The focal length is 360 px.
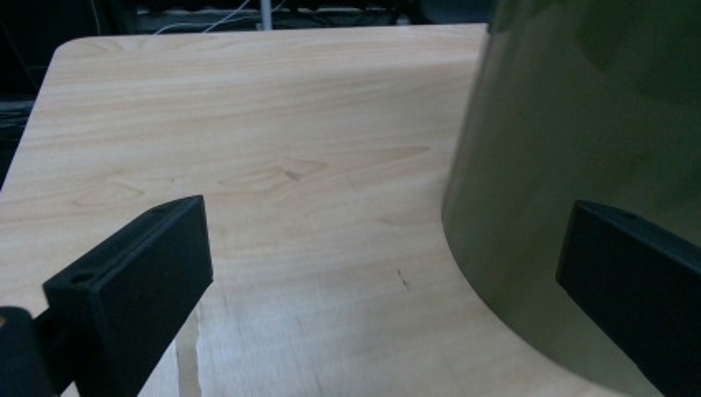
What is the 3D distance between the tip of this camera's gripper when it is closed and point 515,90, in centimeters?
6.0

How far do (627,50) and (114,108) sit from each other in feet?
0.879

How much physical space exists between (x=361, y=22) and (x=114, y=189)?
1978 mm

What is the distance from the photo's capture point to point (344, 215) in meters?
0.190

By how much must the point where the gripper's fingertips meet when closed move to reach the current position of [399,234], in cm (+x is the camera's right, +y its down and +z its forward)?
(1.6, 1.1, 7.2)

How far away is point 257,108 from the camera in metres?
0.251

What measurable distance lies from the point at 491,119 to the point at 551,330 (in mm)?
86

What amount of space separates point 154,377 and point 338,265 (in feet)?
0.273

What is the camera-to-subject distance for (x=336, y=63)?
1.013 ft

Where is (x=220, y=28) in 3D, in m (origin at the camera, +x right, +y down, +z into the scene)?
(-0.616, -0.806, 1.693)

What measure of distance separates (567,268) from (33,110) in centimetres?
29.7

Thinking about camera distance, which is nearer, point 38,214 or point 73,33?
point 38,214

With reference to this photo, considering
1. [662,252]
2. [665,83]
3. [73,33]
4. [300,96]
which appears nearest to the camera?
[662,252]

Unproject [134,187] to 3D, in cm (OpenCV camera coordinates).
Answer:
(-11.4, -0.6, 18.8)

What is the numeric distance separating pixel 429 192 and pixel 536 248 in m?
0.090

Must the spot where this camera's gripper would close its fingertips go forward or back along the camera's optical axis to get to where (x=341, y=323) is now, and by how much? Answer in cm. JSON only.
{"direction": "forward", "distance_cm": 3.6}

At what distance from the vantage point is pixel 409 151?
9.21 inches

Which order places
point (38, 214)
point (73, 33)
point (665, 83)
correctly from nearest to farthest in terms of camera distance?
point (665, 83), point (38, 214), point (73, 33)

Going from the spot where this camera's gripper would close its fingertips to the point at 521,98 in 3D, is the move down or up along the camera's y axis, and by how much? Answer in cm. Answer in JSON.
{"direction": "up", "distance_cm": 3.9}

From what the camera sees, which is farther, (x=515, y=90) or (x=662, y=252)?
(x=515, y=90)

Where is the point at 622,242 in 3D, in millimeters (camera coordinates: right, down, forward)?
(55, 9, 72)

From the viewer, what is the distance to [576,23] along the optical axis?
90 mm

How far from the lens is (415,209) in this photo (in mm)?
199

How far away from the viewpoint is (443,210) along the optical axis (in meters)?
0.191

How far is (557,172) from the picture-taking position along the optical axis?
4.15 inches

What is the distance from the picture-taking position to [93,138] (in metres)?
0.212

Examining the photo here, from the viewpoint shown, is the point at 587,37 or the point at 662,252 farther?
the point at 587,37
